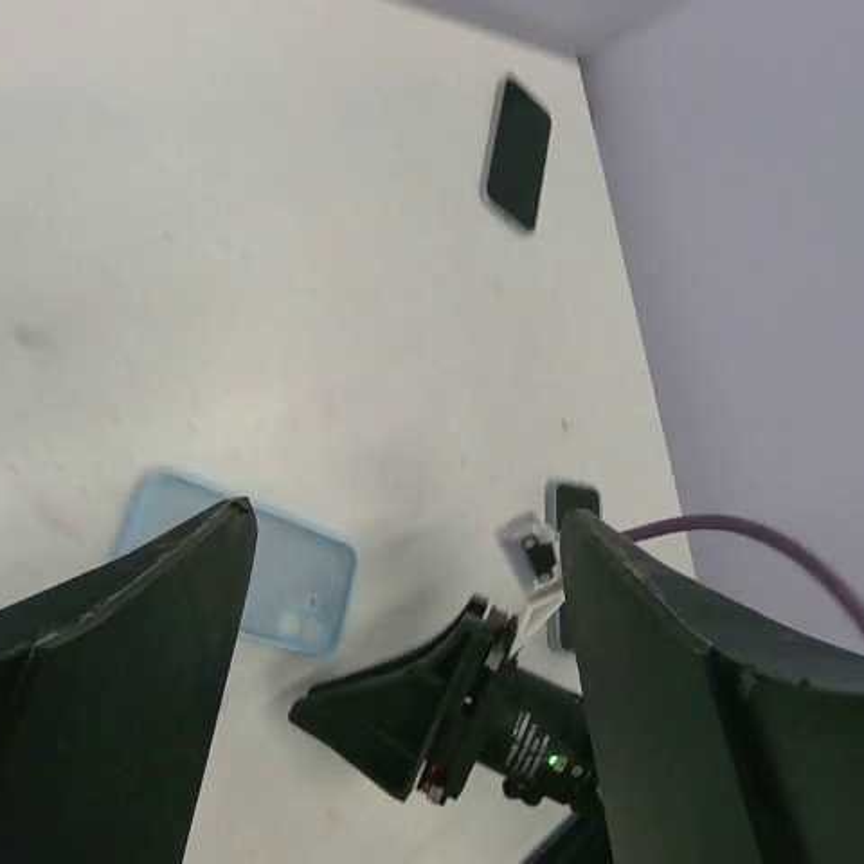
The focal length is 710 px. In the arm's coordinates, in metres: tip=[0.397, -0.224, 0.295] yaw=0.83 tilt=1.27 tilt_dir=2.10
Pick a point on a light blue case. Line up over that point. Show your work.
Light blue case: at (306, 566)
Going straight down, the gripper lands at: (36, 580)
Error right in the image ≈ 0.157 m
Error up in the image ≈ 0.018 m
Image right, in the arm's axes = (cos(yaw), sin(yaw)) = (cos(0.83), sin(0.83)) = (0.675, 0.738)
Image up, in the arm's axes = (-sin(yaw), cos(yaw)) = (-0.738, 0.675)
Move = error right × image right + error up × image up = 0.157 × (0.675, 0.738) + 0.018 × (-0.738, 0.675) = (0.093, 0.128) m
Target = tip + move = (0.397, -0.224) + (0.093, 0.128) = (0.490, -0.096) m
Length of the move = √(0.093² + 0.128²) = 0.158 m
Lined up before moving (within 0.02 m)? 0.158 ≥ 0.02, so no
